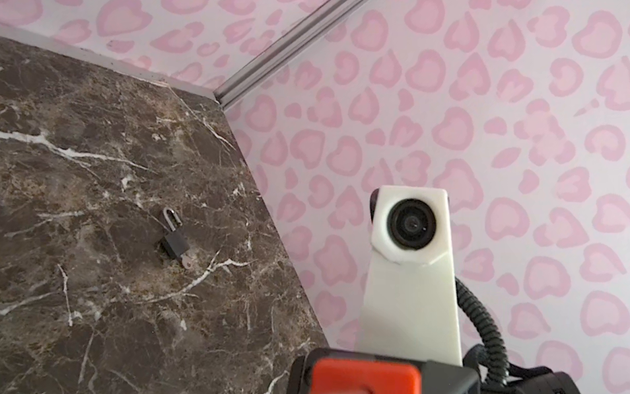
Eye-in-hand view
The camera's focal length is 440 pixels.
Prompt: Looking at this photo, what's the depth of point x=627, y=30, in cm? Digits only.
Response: 64.6

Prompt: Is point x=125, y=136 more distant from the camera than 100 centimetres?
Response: No

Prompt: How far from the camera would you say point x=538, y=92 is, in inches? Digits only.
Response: 27.6

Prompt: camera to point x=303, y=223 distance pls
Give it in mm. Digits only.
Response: 875

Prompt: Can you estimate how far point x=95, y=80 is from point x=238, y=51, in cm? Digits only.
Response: 28.3

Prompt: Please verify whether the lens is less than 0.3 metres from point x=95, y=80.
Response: No

